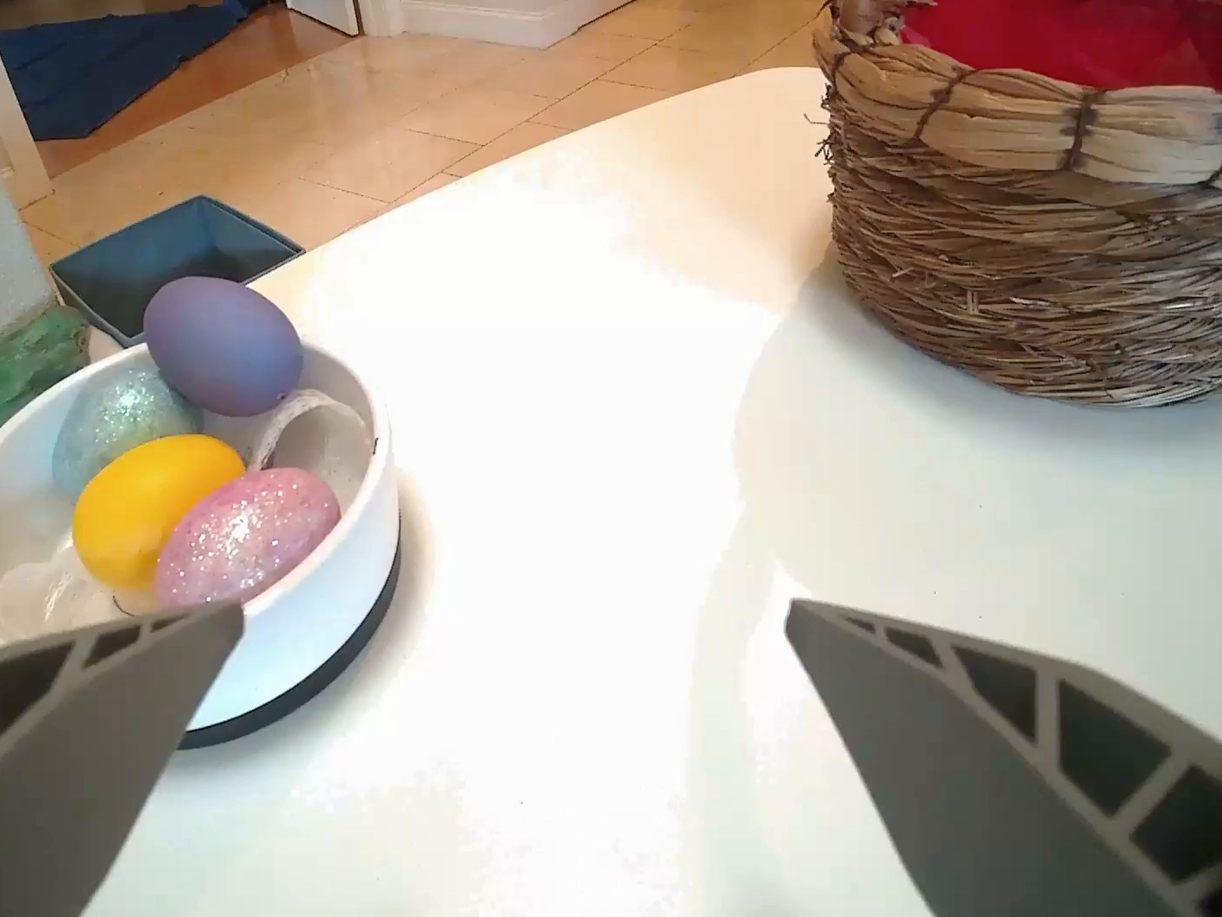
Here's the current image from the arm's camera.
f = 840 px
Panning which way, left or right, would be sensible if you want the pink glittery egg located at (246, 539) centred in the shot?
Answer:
left
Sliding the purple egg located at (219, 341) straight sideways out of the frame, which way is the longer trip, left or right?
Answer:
right
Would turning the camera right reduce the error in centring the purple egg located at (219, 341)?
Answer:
no
